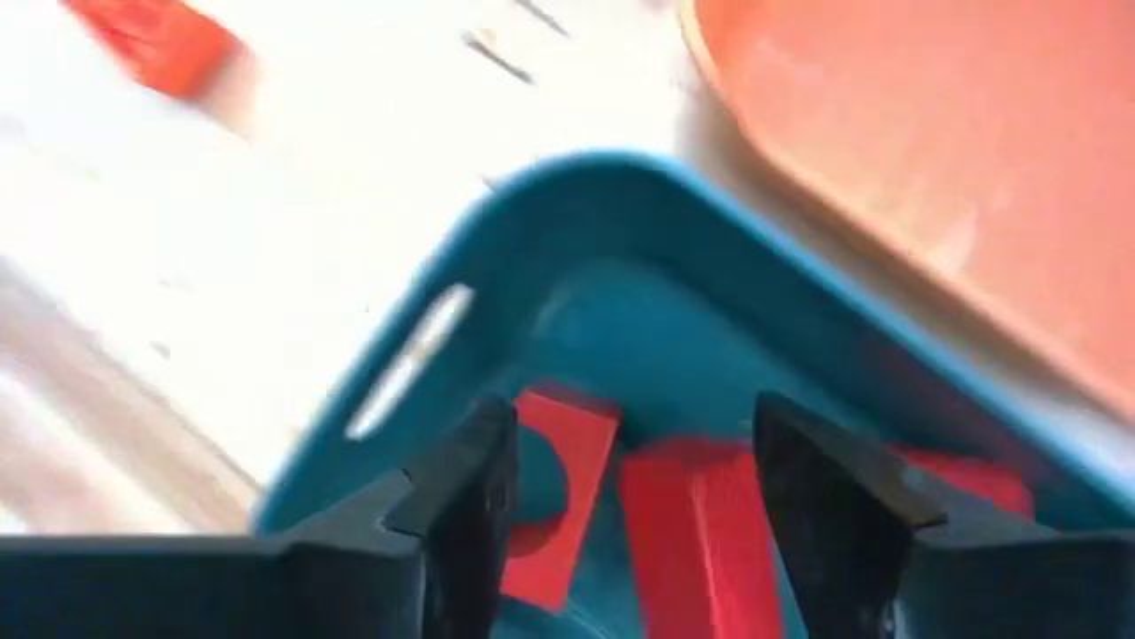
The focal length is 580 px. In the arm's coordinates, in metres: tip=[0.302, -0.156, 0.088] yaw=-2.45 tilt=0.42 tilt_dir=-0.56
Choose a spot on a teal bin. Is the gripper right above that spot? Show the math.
Teal bin: pixel (651, 300)
Going straight down, the gripper lands at: (645, 392)
Error right in the picture ≈ 0.003 m
Error up in the picture ≈ 0.030 m
Picture right, in the arm's axes = (cos(yaw), sin(yaw)) = (cos(-2.45), sin(-2.45)) = (-0.770, -0.638)
Picture up, in the arm's axes = (-sin(yaw), cos(yaw)) = (0.638, -0.770)
Move = error right × picture right + error up × picture up = 0.003 × (-0.770, -0.638) + 0.030 × (0.638, -0.770) = (0.017, -0.025) m
New position = tip + move = (0.302, -0.156) + (0.017, -0.025) = (0.319, -0.181) m
Distance to move = √(0.017² + (-0.025)²) = 0.030 m
Lined up (within 0.02 m)? 0.030 ≥ 0.02, so no
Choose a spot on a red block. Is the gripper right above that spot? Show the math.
Red block: pixel (699, 531)
Going straight down, the gripper lands at: (645, 392)
Error right in the picture ≈ 0.015 m
Error up in the picture ≈ -0.031 m
Picture right, in the arm's axes = (cos(yaw), sin(yaw)) = (cos(-2.45), sin(-2.45)) = (-0.770, -0.638)
Picture up, in the arm's axes = (-sin(yaw), cos(yaw)) = (0.638, -0.770)
Move = error right × picture right + error up × picture up = 0.015 × (-0.770, -0.638) + (-0.031) × (0.638, -0.770) = (-0.031, 0.014) m
New position = tip + move = (0.302, -0.156) + (-0.031, 0.014) = (0.271, -0.142) m
Distance to move = √((-0.031)² + 0.014²) = 0.034 m
Lined up (within 0.02 m)? 0.034 ≥ 0.02, so no
